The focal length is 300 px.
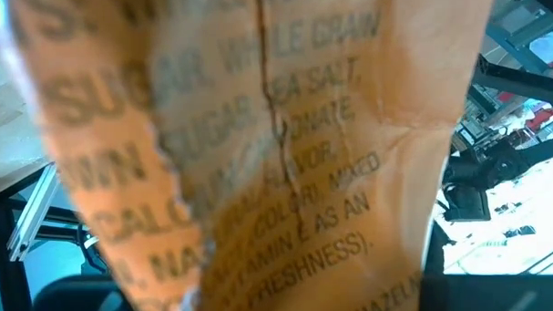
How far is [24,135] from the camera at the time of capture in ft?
1.23

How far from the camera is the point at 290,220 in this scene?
65 millimetres

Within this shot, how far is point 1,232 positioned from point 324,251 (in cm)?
54.4

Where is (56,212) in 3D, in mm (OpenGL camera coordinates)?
(-393, -101, -521)

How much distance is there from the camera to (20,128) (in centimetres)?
36.4

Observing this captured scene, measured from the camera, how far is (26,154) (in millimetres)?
403

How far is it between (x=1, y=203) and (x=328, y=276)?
22.11 inches

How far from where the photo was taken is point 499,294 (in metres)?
0.04

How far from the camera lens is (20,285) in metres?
0.41

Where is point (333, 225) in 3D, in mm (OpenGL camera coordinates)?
(13, -16, -66)

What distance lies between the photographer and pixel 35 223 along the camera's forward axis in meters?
0.43

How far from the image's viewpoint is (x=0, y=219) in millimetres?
423

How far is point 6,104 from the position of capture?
0.33 metres

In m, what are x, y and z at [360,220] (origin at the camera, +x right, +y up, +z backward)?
(0.019, -0.015, -0.066)
